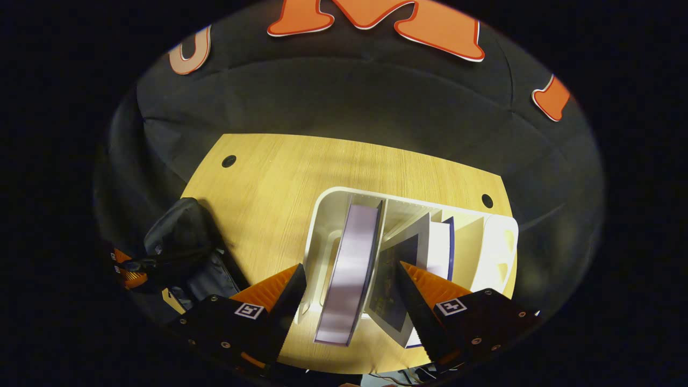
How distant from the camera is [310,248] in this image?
187 mm

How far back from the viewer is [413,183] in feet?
1.388

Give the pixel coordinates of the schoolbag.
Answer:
(183, 236)

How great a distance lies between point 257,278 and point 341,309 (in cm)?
28.2

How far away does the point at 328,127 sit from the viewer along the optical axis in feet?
1.466

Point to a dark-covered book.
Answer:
(395,274)

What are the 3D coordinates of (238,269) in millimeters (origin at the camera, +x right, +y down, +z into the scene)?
(-244, 185, 311)

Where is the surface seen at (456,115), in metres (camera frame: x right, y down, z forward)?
(0.246, -0.206, 0.281)

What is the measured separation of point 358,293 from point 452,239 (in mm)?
104

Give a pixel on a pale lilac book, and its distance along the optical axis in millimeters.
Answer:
[352,269], 138 millimeters

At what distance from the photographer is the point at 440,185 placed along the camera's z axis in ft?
1.387

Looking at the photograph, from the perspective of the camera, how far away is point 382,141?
0.456 metres

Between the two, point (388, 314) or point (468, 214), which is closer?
point (388, 314)

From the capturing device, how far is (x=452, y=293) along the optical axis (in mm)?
78

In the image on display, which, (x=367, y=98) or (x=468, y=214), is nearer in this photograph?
(x=468, y=214)

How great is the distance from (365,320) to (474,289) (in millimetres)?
219

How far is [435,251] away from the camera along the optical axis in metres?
0.134

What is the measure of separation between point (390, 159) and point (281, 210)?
0.324 metres

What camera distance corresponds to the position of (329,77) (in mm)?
273

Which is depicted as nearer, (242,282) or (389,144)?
(242,282)

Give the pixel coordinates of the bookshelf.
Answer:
(322, 226)
